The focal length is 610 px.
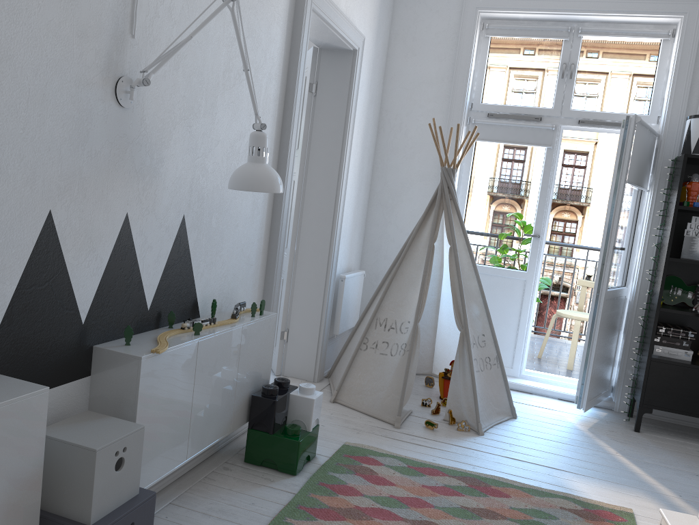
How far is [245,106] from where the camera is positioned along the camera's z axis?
253 centimetres

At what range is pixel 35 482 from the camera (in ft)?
4.82

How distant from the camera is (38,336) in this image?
5.38ft

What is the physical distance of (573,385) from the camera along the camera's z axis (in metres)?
4.27

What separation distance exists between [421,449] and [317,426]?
60 centimetres

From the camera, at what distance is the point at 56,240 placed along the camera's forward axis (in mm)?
1651

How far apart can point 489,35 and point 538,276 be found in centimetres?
174

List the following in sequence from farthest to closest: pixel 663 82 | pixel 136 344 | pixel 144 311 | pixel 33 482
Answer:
pixel 663 82
pixel 144 311
pixel 136 344
pixel 33 482

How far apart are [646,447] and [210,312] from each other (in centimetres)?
257

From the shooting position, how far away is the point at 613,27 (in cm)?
404

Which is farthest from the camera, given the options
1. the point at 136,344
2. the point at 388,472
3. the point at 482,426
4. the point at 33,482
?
the point at 482,426

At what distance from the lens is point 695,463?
3271mm

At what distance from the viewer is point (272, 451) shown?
255 cm

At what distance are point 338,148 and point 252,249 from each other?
1172 millimetres

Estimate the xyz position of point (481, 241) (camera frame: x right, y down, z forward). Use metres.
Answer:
(0.96, -0.19, 4.40)

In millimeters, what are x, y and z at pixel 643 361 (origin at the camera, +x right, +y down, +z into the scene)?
(1814, 583, 3737)

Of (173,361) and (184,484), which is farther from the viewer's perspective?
(184,484)

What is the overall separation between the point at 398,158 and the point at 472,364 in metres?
1.73

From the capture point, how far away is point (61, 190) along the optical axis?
5.38ft

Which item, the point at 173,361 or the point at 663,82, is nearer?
the point at 173,361

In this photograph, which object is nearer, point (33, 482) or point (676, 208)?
point (33, 482)

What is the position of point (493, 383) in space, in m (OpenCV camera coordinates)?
(0.86, 0.69, 3.60)

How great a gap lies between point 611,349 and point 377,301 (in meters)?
1.60
